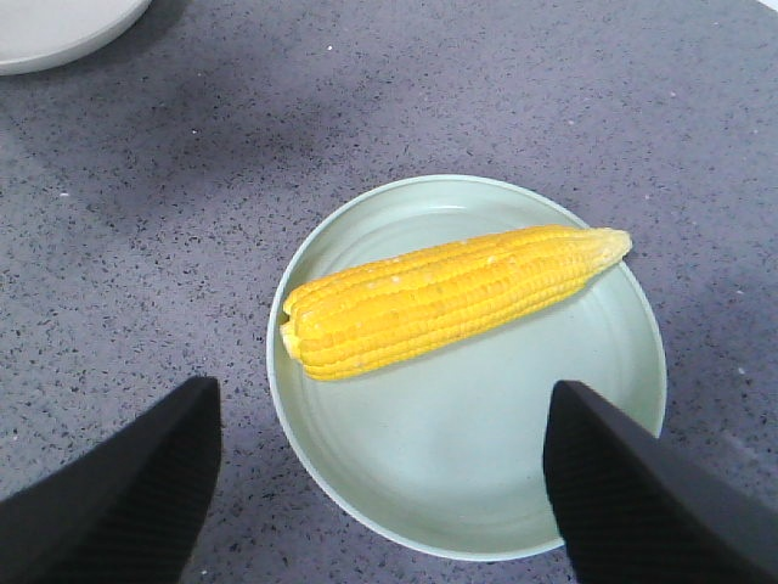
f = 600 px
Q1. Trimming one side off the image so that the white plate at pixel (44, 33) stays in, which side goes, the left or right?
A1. right

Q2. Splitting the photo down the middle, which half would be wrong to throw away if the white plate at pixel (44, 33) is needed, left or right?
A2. left

